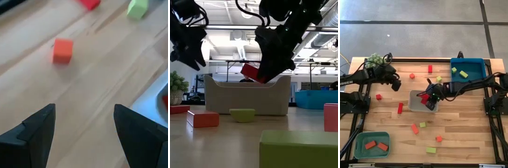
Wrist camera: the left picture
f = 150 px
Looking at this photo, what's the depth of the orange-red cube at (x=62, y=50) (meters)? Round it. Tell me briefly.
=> Along the camera's viewing axis, the orange-red cube at (x=62, y=50) is 0.24 meters out.
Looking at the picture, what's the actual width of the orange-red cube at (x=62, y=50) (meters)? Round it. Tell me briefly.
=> The estimated width of the orange-red cube at (x=62, y=50) is 0.03 meters.
